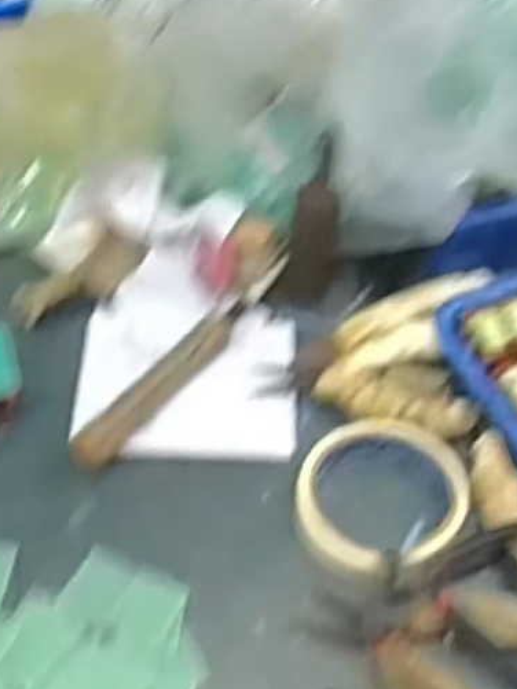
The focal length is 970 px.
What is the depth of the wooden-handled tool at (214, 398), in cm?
59.6
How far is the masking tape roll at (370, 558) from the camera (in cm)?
54.2
